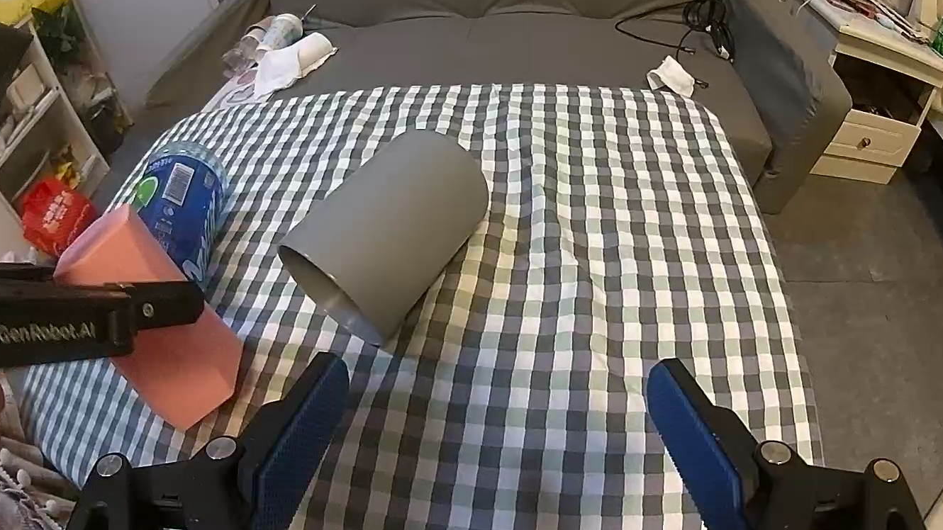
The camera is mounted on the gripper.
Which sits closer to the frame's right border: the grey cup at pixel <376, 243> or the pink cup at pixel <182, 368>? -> the grey cup
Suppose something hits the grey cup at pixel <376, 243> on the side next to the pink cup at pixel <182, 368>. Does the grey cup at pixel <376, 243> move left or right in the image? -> right
